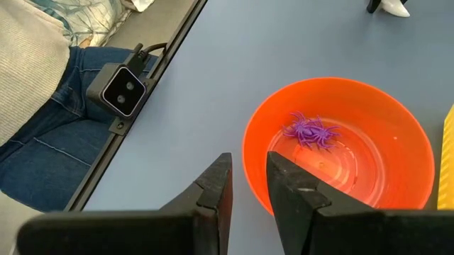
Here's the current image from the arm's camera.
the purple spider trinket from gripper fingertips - 11.1 centimeters.
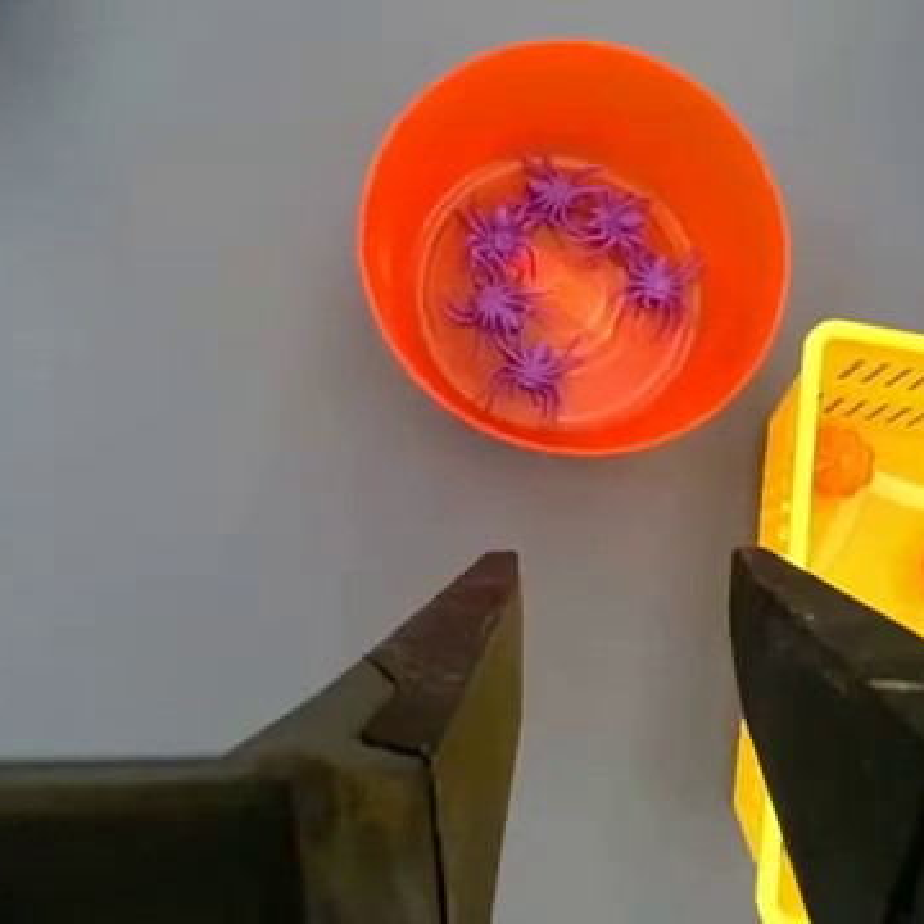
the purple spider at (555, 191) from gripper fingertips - 18.9 centimeters.
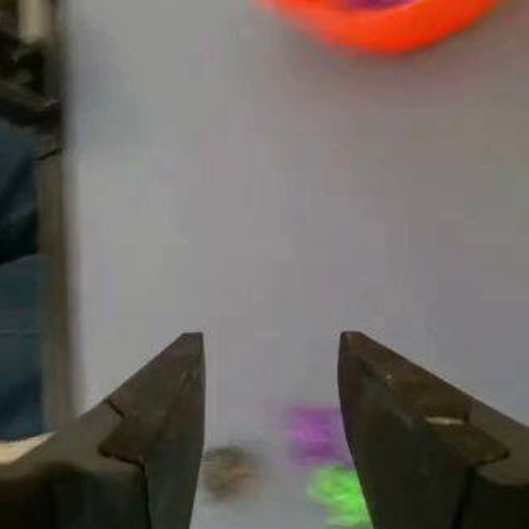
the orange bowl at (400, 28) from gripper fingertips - 14.6 centimeters.
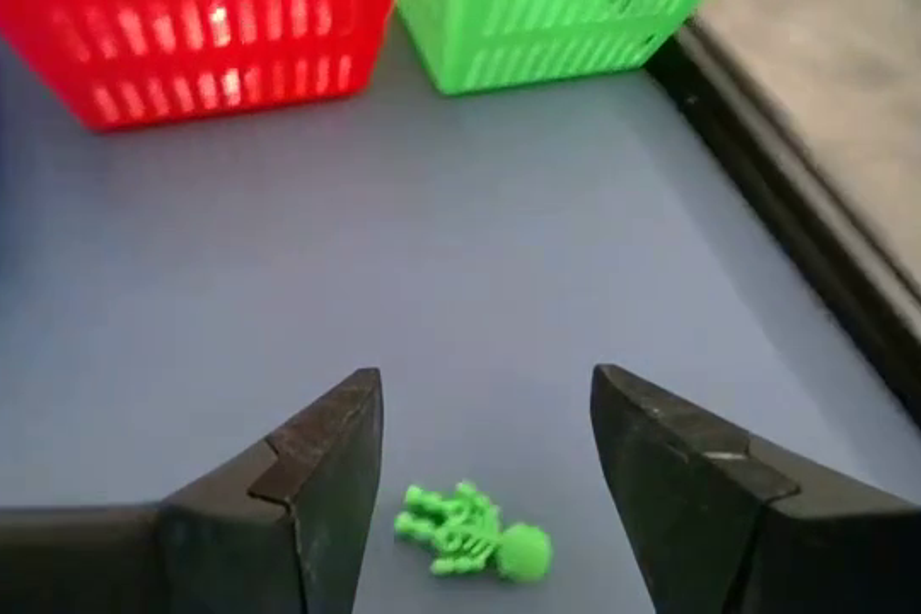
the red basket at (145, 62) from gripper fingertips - 12.7 centimeters.
